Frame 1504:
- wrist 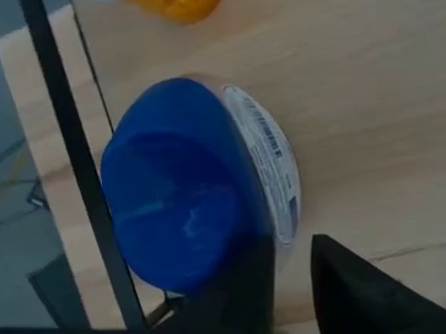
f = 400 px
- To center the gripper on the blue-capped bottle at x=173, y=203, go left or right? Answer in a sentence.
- That's left.
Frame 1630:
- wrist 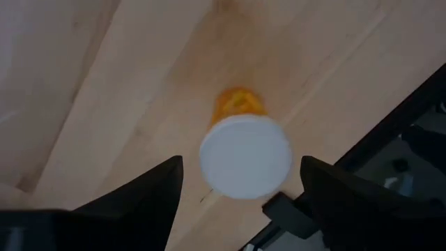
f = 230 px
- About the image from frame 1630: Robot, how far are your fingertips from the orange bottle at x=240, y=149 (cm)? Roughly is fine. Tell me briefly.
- Close to 1 cm.
